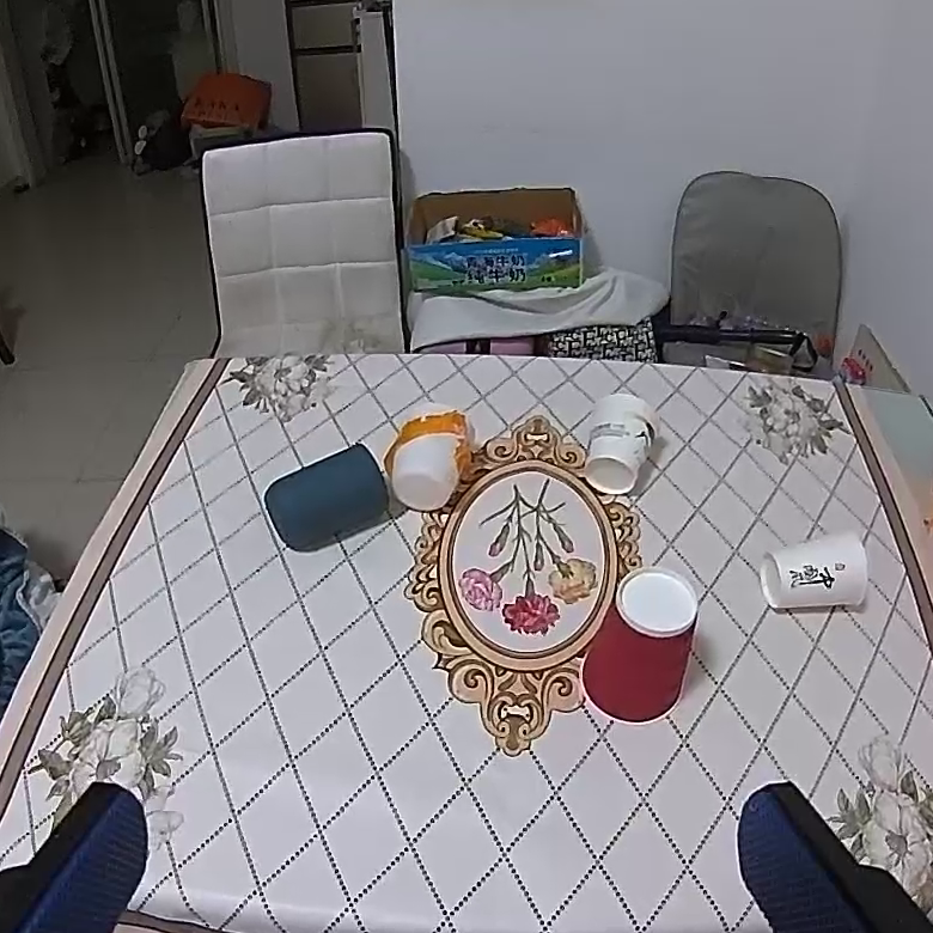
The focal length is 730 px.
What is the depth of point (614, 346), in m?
1.31
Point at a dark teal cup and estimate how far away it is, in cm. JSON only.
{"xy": [327, 508], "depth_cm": 63.9}
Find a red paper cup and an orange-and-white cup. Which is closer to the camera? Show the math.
Red paper cup: pixel (638, 647), depth: about 48.4 cm
Orange-and-white cup: pixel (425, 457), depth: about 65.9 cm
Depths: 48.4 < 65.9
Closer to the camera: red paper cup
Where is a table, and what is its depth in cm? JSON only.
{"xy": [315, 836], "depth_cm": 48.6}
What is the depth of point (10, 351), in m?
2.24
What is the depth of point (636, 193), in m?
1.32
